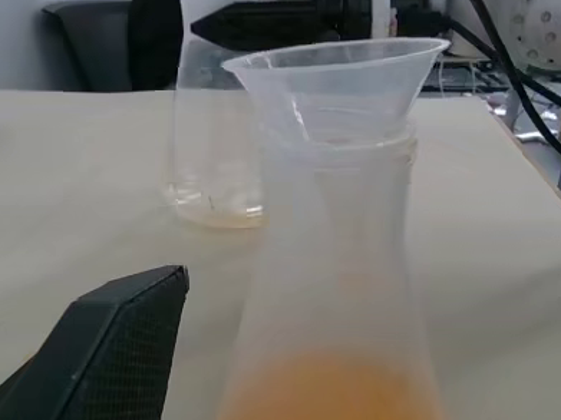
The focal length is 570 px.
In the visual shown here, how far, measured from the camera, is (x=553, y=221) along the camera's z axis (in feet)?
1.248

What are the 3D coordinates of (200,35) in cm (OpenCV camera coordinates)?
(-4.4, -9.7, 32.6)

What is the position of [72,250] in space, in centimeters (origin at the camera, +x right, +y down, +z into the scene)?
(-13.0, 2.6, 36.7)

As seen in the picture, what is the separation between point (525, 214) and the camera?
15.62 inches

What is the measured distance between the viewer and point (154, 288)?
3.49 inches

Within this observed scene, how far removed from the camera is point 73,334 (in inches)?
2.83

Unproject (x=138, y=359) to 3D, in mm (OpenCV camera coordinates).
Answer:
(-19, 21, 78)

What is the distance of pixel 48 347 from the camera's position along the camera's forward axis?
70mm

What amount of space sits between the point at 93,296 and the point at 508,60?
0.999ft

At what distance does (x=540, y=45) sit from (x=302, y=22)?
0.446 ft

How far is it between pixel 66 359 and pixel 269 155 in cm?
8.2

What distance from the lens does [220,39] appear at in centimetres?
32.3

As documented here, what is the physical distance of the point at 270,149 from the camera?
139mm

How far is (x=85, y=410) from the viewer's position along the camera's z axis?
6.3 centimetres

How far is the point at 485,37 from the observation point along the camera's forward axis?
1.080 feet
